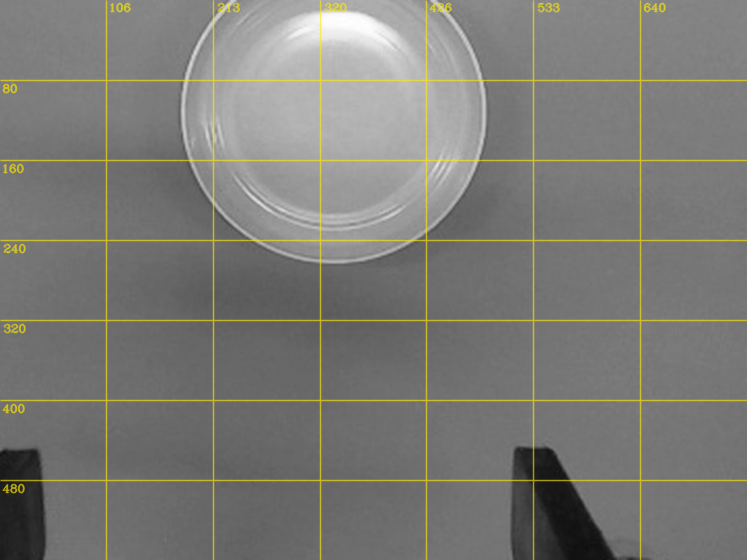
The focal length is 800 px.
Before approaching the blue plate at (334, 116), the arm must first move 1.3 cm right and 6.1 cm up.
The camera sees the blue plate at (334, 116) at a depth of 53.4 cm.
